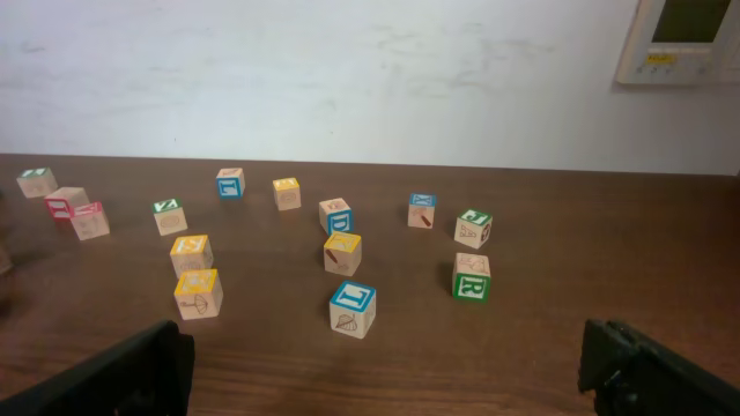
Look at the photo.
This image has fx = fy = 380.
Input: What's the camera depth reading for the wooden cube @ (353, 302)? Use a full sentence.
Output: From the look of it, the wooden cube @ (353, 302) is 30.5 cm from the camera.
Input: Width across the wooden cube @ (353, 302), please. Tell me briefly.
Output: Edge to edge, the wooden cube @ (353, 302) spans 4.0 cm.
Input: Tell me how wide the green-faced cube @ (471, 273) is. Tell me briefly.
Output: Measured across, the green-faced cube @ (471, 273) comes to 3.2 cm.
Input: Which has the lower depth value, the blue-faced cube @ (229, 178) or the green-faced cube @ (471, 273)? Use a full sentence.
Output: Looking at the blue-faced cube @ (229, 178) and the green-faced cube @ (471, 273), the camera sits closer to the green-faced cube.
Input: Estimate, in the real 3D scene, the distance from the green-faced cube @ (471, 273) to the wooden cube @ (353, 302). Use a full sentence.
Output: Measured point to point, the green-faced cube @ (471, 273) and the wooden cube @ (353, 302) are 11.2 cm apart.
